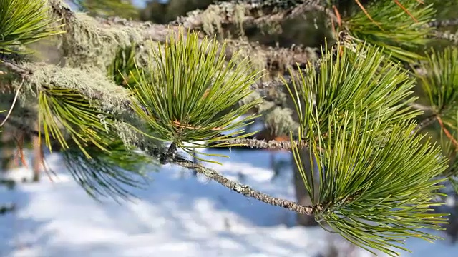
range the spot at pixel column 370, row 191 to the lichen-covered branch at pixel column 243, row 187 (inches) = 6
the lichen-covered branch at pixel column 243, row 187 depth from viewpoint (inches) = 29
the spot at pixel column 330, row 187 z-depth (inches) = 27
